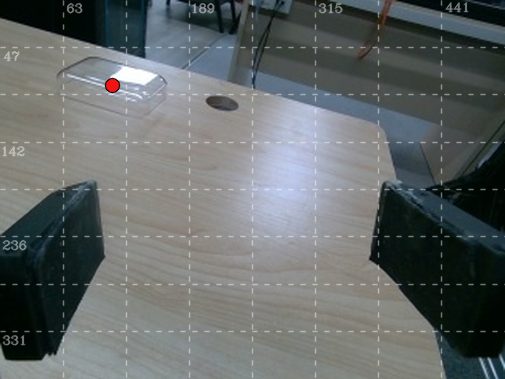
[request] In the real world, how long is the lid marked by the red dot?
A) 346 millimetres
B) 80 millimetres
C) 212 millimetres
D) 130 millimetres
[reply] D
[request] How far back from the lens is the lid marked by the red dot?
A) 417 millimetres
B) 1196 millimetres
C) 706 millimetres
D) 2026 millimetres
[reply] A
